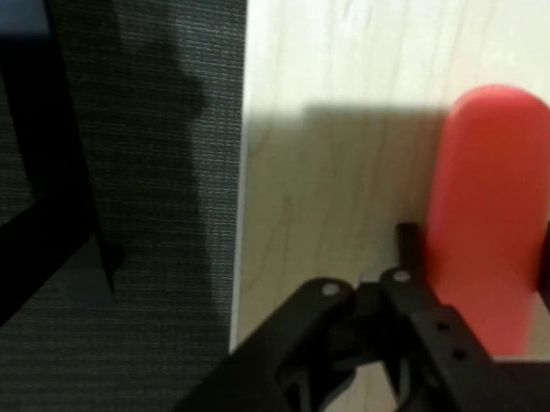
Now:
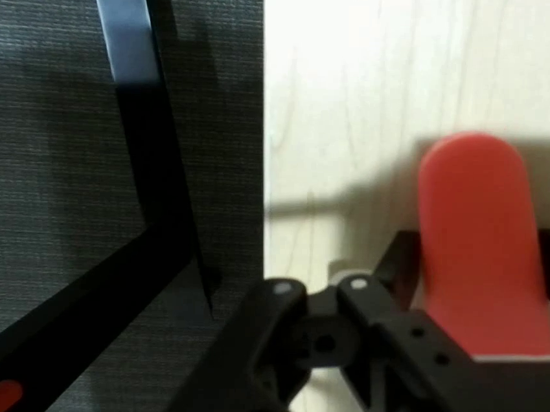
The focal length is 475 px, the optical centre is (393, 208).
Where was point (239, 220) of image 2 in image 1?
[145, 194]
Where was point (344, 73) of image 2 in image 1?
[327, 75]
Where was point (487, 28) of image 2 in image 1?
[467, 43]
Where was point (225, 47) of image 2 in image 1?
[130, 3]
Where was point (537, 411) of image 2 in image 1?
on the gripper
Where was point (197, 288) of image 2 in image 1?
[97, 267]
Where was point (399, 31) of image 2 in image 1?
[384, 38]
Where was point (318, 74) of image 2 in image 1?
[301, 74]
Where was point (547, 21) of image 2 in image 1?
[521, 41]
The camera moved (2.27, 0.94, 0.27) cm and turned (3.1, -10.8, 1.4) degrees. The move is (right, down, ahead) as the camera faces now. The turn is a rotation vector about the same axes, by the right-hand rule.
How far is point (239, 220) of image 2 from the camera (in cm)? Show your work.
Match in image 1: (145, 194)
Lens distortion: small
Without the rotation = (145, 194) rotated by (-3.1, 10.8, -1.4) degrees = (250, 224)
Disparity in x = 250 - 239 = 11 px
Pixels from centre = 250 - 393 = -143 px
Depth = (focal length * move right - pixels from centre * move ahead) / disparity = (475 * 2.27 - (-143) * 0.27) / 11 = (1078.25 - (-38.61)) / 11 = 1116.86 / 11 = 101.5 cm
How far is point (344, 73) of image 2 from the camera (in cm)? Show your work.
Match in image 1: (327, 75)
Lens distortion: small
Without the rotation = (327, 75) rotated by (-3.1, 10.8, -1.4) degrees = (414, 104)
Disparity in x = 414 - 344 = 70 px
Pixels from centre = 414 - 393 = 21 px
Depth = (focal length * move right - pixels from centre * move ahead) / disparity = (475 * 2.27 - 21 * 0.27) / 70 = (1078.25 - 5.67) / 70 = 1072.58 / 70 = 15.3 cm
